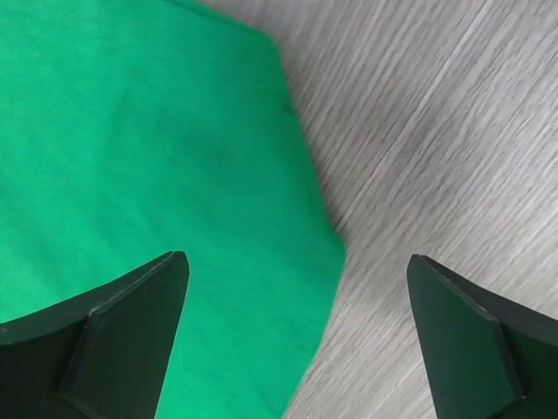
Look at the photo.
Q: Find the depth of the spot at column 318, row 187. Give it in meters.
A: 0.173
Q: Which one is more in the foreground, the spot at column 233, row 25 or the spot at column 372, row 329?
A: spot at column 233, row 25
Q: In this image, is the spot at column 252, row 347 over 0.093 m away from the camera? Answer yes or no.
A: yes
